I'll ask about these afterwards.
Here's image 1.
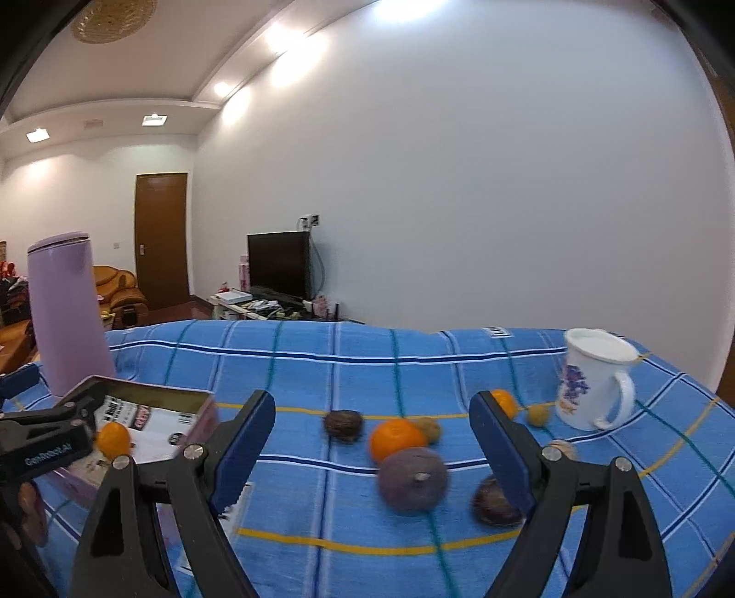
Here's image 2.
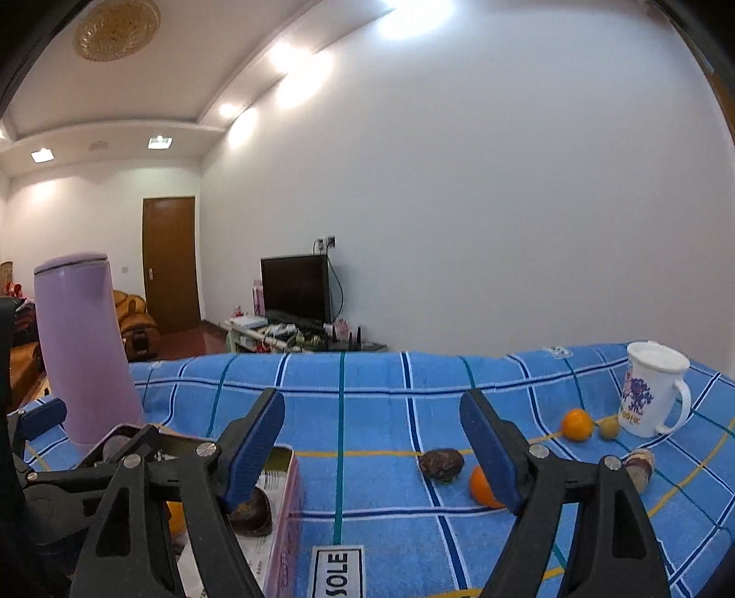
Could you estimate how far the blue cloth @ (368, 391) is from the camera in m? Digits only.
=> 0.32
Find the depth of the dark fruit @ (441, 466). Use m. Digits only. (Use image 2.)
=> 0.21
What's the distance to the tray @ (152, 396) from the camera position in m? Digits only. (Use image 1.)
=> 0.23
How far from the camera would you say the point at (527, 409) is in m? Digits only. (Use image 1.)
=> 0.29
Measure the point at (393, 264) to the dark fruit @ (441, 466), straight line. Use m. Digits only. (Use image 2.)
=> 1.38
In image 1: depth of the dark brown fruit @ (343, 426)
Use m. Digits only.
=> 0.24
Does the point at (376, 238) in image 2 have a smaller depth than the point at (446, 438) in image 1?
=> Nope
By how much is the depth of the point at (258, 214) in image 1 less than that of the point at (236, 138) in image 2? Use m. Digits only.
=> 0.37
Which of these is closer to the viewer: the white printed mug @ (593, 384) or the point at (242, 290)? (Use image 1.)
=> white printed mug @ (593, 384)
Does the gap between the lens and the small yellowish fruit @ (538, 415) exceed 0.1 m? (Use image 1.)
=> Yep
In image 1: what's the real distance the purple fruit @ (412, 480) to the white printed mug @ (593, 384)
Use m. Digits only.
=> 0.22
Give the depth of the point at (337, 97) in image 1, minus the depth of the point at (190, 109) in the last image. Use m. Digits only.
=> -0.68
